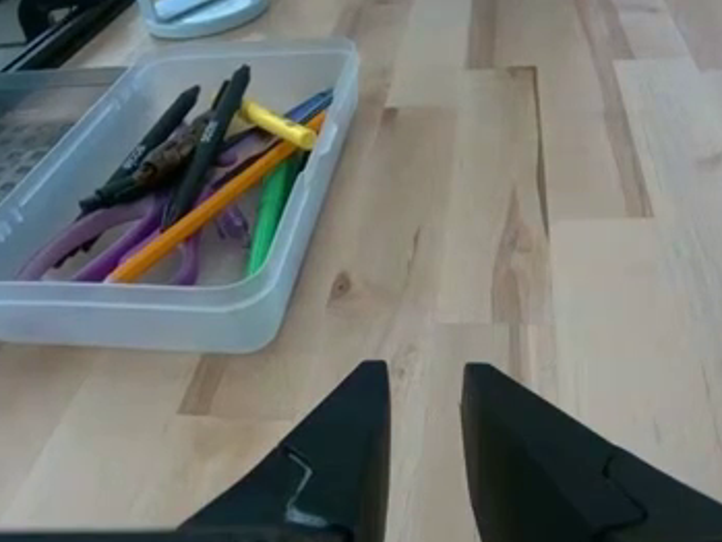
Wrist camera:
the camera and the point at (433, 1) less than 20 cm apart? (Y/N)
N
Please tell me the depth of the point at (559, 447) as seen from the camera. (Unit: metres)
It's 0.075 m away.
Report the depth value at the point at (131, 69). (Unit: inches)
Depth: 15.0 in.
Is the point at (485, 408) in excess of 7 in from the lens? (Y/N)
N
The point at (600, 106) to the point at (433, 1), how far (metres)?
~0.202 m
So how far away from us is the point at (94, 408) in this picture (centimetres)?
24.7 cm or so.
